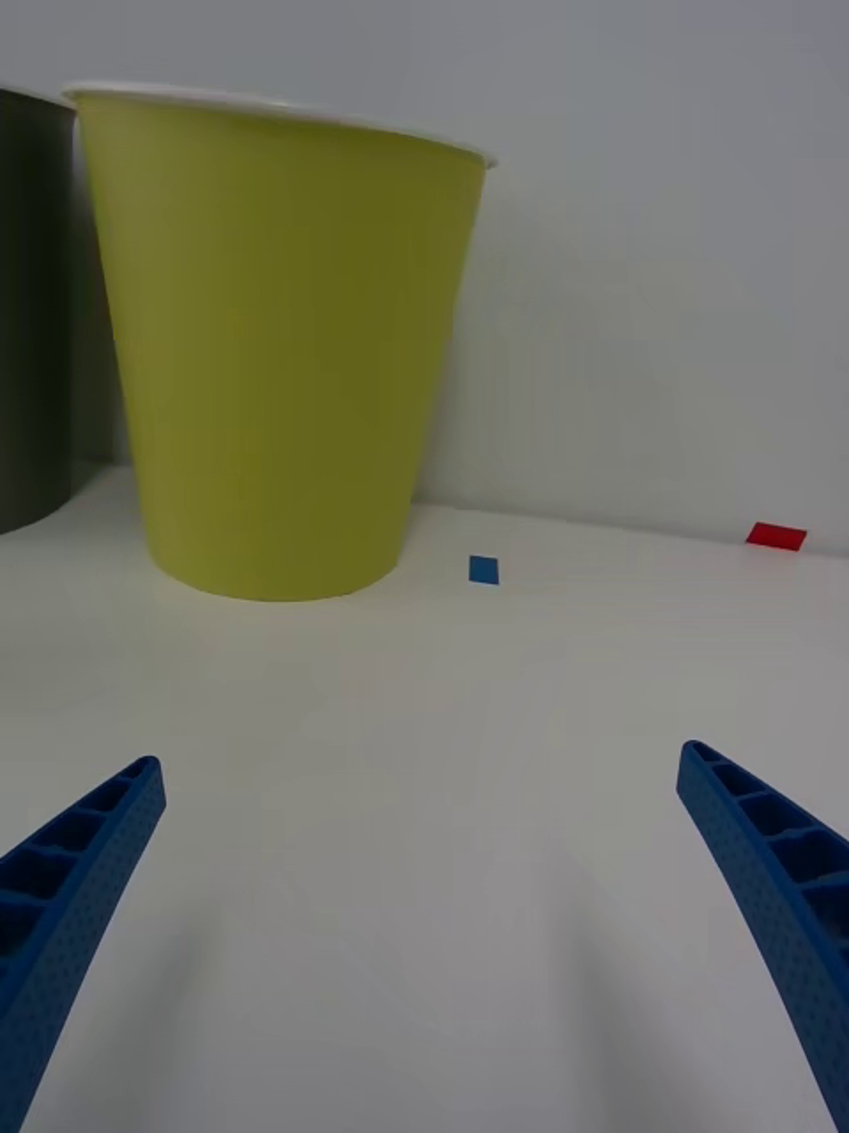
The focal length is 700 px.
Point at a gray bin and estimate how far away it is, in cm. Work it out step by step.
Position in the image: (34, 144)
Edges: (37, 98), (37, 519)
Size in the image = 519 - 98 = 421 px
Physical size ≈ 22.6 cm
Depth = focal length × physical size / size in the image = 700 × 22.6 / 421 = 37.6 cm
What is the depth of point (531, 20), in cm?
40.1
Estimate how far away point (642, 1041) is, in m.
0.20
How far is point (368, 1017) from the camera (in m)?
0.19
